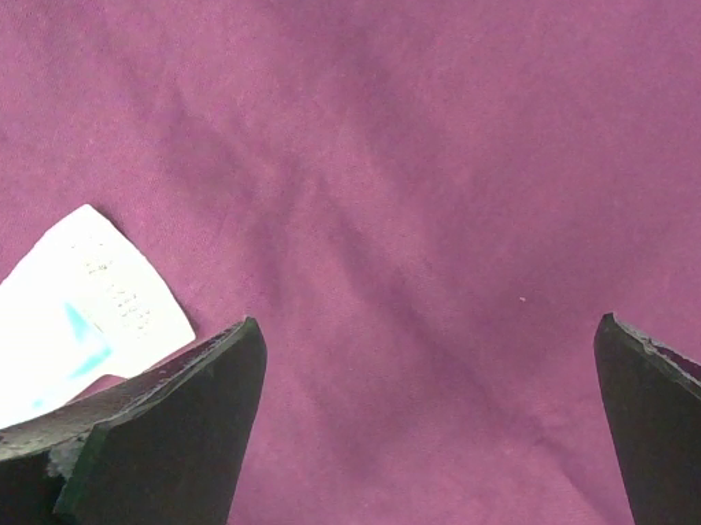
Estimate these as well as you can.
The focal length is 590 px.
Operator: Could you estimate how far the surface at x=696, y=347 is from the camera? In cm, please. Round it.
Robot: 24 cm
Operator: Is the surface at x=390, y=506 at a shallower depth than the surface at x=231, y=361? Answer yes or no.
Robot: no
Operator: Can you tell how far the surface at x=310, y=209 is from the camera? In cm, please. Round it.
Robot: 22 cm
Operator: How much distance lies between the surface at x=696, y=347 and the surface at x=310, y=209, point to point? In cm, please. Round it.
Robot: 18 cm
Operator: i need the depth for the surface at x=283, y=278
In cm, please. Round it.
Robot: 23 cm
